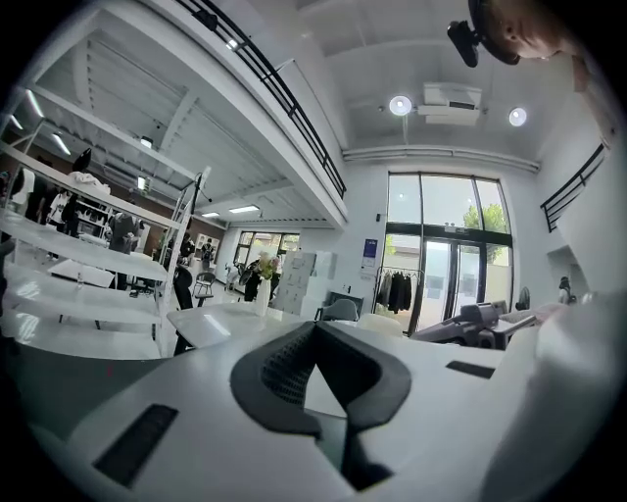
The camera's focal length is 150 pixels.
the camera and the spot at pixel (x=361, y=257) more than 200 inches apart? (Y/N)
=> N
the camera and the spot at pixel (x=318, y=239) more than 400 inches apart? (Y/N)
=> N
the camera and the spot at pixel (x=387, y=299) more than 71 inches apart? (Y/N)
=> Y
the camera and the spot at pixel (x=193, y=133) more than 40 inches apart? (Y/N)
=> Y
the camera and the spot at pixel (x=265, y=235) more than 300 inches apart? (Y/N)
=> N
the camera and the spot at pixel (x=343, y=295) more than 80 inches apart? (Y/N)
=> Y
